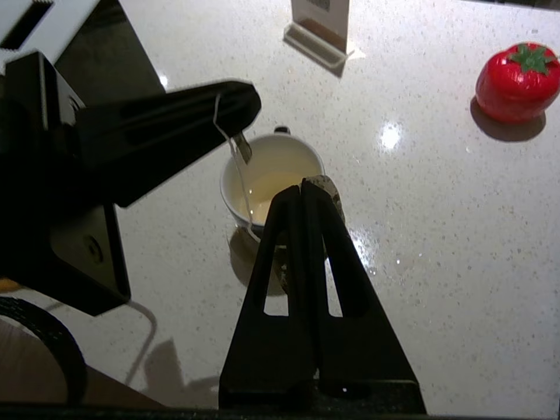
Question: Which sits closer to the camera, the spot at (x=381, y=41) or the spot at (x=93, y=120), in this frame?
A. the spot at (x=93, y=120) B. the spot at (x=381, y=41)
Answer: A

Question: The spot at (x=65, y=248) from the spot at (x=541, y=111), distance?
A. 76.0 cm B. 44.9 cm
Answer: B

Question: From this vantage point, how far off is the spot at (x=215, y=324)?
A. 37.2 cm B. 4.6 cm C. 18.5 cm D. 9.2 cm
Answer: A

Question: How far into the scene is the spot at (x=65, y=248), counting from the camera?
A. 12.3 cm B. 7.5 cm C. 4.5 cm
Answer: A

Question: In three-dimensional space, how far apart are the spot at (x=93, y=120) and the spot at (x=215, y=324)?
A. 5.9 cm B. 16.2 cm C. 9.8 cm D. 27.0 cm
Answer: D

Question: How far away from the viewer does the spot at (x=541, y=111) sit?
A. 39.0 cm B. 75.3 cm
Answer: A

